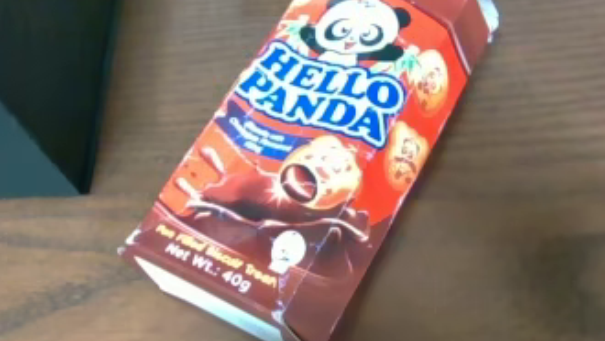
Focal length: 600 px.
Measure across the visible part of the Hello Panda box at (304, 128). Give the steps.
Actual span: about 6.9 cm
Edge pixels: (231, 89), (412, 186)
Span in pixels = sqrt((412 - 231)^2 + (186 - 89)^2) = 205 px
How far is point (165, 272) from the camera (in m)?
0.18
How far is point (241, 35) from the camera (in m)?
0.26
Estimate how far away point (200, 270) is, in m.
0.18
